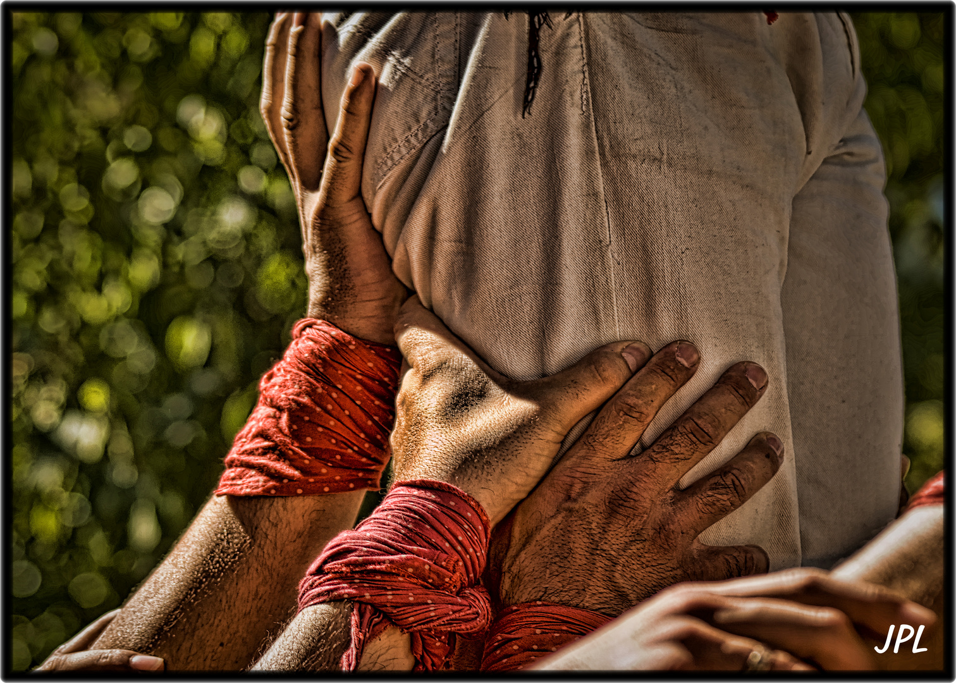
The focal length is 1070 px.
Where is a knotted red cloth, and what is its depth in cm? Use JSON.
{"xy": [409, 571], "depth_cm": 45.3}
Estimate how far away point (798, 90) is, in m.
0.522
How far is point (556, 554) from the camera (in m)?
0.479
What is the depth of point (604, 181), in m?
0.492
